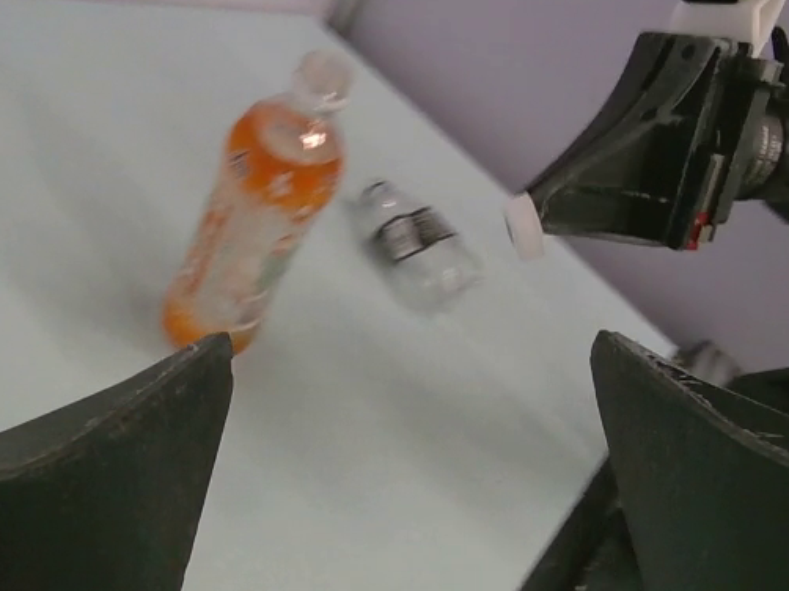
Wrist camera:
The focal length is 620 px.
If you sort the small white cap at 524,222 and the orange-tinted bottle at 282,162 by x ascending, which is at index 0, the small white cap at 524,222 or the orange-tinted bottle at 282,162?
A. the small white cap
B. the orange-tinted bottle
B
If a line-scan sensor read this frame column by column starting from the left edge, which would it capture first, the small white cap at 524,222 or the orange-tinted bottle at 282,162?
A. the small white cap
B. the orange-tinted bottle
B
